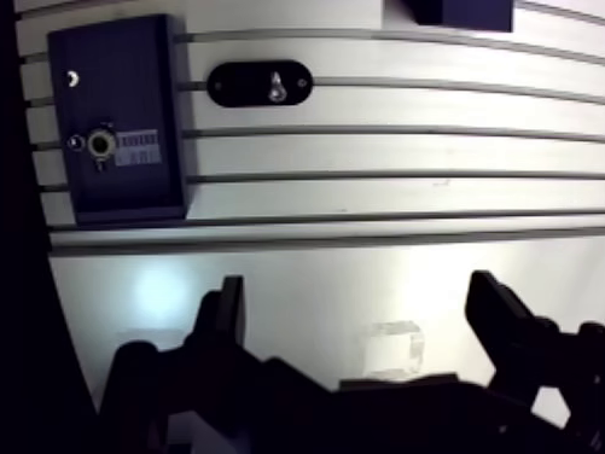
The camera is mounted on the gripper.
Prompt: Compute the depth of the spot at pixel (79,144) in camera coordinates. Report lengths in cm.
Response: 44.0cm.

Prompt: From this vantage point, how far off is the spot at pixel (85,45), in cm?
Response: 40.8cm.

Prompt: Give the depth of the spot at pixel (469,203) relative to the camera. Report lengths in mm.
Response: 522mm.

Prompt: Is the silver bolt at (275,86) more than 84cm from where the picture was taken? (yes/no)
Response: No.

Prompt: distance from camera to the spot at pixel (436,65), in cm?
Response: 45.5cm.

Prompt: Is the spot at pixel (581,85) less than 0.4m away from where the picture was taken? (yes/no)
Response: No.

